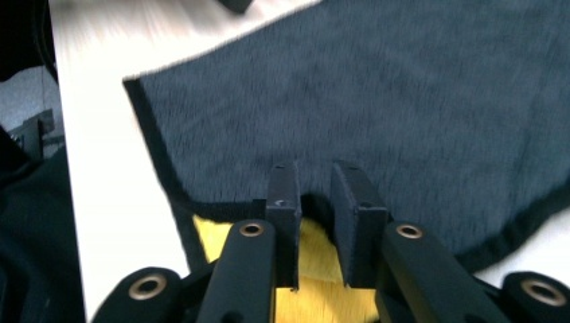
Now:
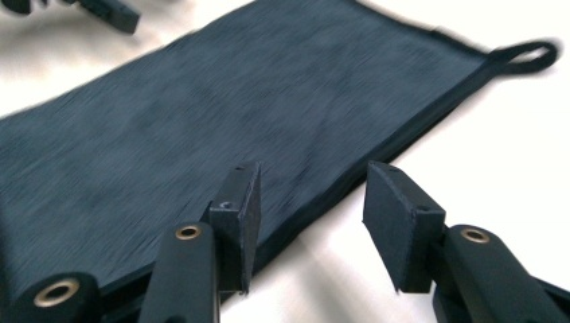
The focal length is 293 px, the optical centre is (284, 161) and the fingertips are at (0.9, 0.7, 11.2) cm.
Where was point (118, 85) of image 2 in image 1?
[271, 41]
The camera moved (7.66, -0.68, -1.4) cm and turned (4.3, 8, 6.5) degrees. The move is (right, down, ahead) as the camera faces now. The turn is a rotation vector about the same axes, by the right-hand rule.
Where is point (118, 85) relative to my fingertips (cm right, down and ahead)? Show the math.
In image 1: (271, 41)
Lens distortion: small
Corrected for the turn = (271, 41) rotated by (-4.3, -8, -6.5) degrees = (218, 68)
Disparity in x = 218 - 118 = 100 px
Pixels from centre = 218 - 284 = -66 px
Depth = (focal length × move right - pixels from centre × move ahead) / disparity = (293 × 7.66 - (-66) × (-1.4)) / 100 = (2244.38 - 92.4) / 100 = 2151.98 / 100 = 21.5 cm
Right of the camera = (x - centre x) × depth / focal length = (118 - 284) × 21.5 / 293 = -12.2 cm
Down from the camera = (y - centre y) × depth / focal length = (85 - 161) × 21.5 / 293 = -5.6 cm
Offset = (right, down, depth) - fingertips = (-12.2, -5.6, 21.5) - (0.9, 0.7, 11.2) = (-13.1, -6.3, 10.3) cm
Is that point where the fingertips would close? no
